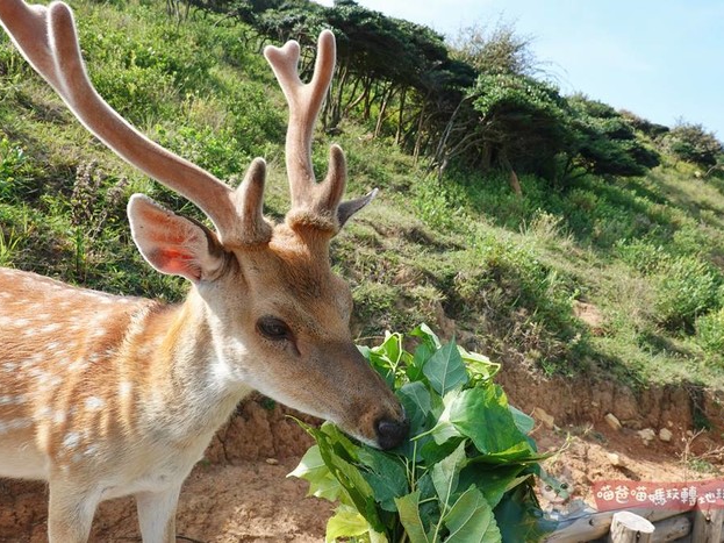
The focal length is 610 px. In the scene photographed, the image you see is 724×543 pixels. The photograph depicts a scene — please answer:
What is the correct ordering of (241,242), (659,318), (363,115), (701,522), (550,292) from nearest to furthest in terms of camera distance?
(241,242) < (701,522) < (550,292) < (659,318) < (363,115)

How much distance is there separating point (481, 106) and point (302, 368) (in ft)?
40.3

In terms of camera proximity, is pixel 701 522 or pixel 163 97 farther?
pixel 163 97

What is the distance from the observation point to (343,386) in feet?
7.14

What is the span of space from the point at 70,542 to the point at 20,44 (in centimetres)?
188

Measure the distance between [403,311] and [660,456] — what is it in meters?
3.47

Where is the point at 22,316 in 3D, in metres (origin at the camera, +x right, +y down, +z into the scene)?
(-1.53, 0.20, 2.73)

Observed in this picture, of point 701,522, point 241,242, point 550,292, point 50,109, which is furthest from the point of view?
point 550,292

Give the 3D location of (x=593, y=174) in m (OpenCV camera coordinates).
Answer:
(7.71, -3.21, 20.15)

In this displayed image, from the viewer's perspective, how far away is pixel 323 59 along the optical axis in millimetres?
3103

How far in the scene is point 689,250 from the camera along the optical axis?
48.8 ft

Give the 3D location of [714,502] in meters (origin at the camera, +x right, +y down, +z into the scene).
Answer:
(2.57, 1.69, 4.41)

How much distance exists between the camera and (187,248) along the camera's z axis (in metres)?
2.26

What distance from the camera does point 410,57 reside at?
1346cm

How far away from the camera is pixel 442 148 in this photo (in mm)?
13640

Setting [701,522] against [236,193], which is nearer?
[236,193]

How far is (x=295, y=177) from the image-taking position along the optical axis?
271 cm

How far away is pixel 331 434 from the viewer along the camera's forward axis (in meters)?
2.26

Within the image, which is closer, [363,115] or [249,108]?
[249,108]

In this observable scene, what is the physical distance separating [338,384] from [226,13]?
1762 cm

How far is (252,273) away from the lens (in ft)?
7.48

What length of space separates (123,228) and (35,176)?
0.87 metres

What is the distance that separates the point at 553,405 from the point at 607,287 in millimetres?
3671
